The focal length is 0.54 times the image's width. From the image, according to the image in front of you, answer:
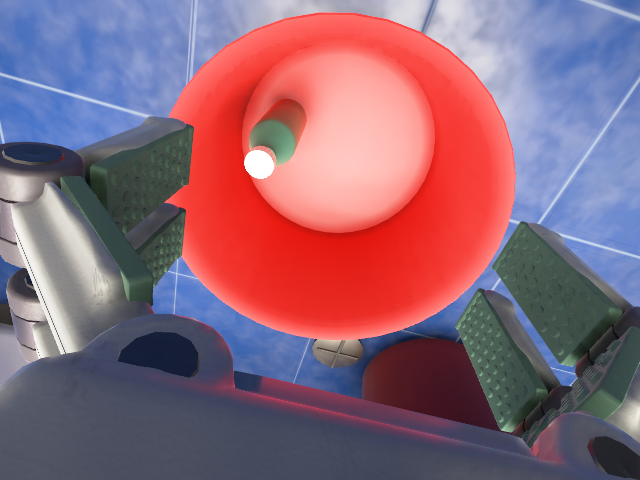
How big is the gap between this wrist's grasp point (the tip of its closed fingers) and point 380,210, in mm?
524

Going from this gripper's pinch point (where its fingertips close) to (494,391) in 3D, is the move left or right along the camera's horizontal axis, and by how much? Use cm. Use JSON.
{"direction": "right", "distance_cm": 4.8}

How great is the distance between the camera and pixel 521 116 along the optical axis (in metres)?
0.55

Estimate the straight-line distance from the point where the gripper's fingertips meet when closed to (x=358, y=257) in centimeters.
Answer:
46.5

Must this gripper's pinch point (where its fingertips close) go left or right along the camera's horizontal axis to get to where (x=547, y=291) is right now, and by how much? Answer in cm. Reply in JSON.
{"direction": "right", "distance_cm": 5.8}

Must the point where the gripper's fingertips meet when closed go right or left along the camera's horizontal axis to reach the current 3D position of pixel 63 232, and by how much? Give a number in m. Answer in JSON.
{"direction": "left", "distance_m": 0.049}

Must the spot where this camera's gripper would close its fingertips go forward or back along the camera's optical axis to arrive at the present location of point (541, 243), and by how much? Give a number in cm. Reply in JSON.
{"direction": "back", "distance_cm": 2.0}

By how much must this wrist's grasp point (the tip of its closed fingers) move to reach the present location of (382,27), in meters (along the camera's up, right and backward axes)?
(0.172, 0.043, -0.158)

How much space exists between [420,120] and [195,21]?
36.3 cm

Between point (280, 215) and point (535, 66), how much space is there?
45.5cm

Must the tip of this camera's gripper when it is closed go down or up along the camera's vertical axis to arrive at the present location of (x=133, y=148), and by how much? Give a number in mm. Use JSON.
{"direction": "up", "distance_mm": 21}

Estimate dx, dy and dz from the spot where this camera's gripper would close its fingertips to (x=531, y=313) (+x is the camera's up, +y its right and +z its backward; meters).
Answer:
(-0.023, 0.055, 0.023)

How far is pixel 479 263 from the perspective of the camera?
0.40 meters

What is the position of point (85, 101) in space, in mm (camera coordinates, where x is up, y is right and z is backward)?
(227, -385, -581)

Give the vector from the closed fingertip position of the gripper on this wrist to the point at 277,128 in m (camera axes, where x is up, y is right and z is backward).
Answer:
(0.132, -0.058, -0.292)

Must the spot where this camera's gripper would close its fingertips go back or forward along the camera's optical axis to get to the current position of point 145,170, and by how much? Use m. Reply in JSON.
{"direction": "back", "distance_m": 0.042}

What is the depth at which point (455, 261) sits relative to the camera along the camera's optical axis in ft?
1.43

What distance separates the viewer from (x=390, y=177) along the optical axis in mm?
607

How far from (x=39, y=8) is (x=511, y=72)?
694 millimetres

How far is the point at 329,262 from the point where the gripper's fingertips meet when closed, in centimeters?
46.0
